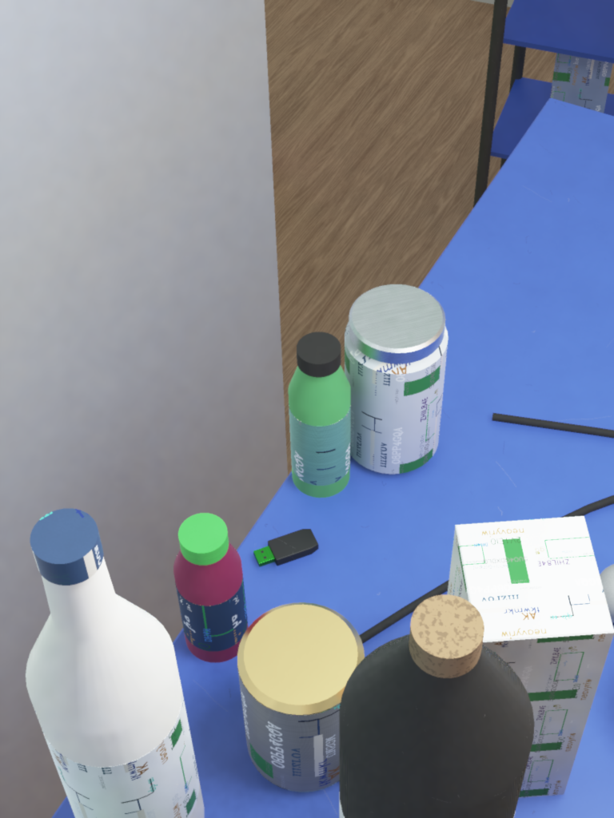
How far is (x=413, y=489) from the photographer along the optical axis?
957mm

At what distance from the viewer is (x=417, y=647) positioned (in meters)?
0.519

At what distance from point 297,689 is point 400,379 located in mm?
244

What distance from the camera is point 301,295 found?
238.4 centimetres

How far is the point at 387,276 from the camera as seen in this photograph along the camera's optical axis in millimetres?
2413

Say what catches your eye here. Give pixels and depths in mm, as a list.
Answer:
- can (297,692): 727 mm

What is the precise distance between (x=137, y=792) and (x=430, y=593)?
280mm

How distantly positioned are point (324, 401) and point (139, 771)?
0.982 ft

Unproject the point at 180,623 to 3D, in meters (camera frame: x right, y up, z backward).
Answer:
(-0.179, -0.303, -1.816)

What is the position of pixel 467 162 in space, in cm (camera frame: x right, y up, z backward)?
(32.7, 50.4, -262.8)

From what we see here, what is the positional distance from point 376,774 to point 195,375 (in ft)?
3.396

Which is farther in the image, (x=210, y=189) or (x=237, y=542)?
(x=237, y=542)

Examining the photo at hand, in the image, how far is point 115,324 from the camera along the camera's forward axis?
1.337 m

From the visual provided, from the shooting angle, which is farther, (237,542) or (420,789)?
(237,542)

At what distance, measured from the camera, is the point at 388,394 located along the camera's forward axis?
891 mm

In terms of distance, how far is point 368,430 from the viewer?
0.929 meters

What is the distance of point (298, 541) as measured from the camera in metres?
0.918

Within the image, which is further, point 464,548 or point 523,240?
point 523,240
